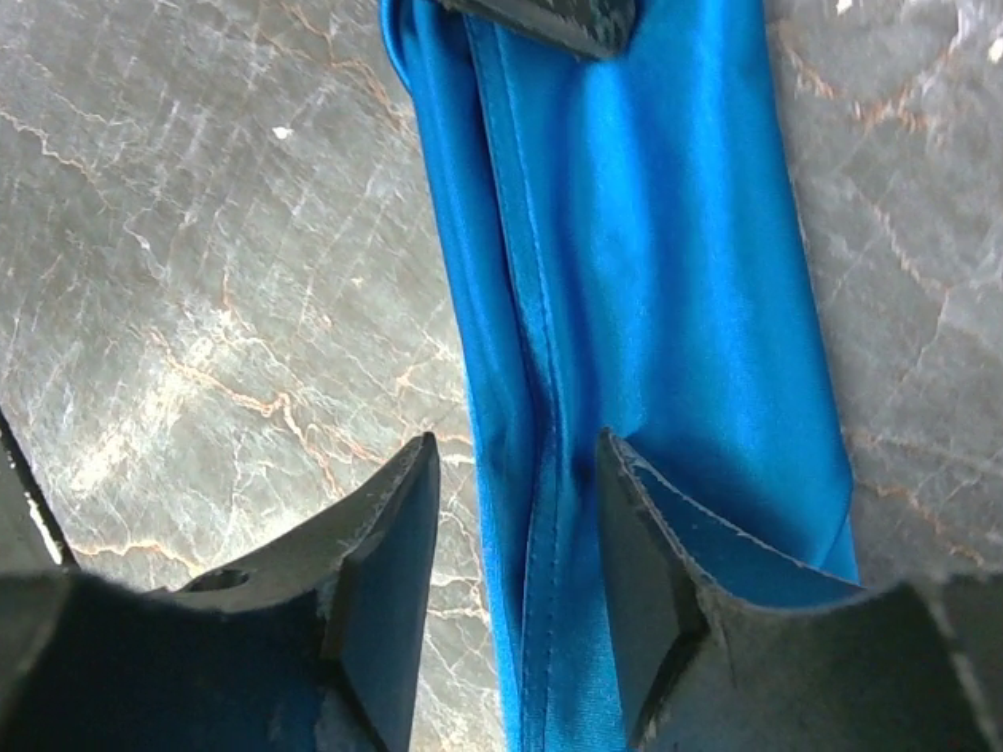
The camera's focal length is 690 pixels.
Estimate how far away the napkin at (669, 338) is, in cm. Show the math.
Actual span ≈ 8.0 cm
Edge pixels: (465, 375), (815, 313)
Span in the image = √((815 − 465)² + (375 − 313)²) = 355 px
Distance from the camera = focal length × actual span / span in the image = 690 × 8.0 / 355 = 15.5 cm
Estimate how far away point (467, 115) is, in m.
0.16
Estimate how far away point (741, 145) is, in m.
0.15
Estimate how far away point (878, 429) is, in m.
0.14
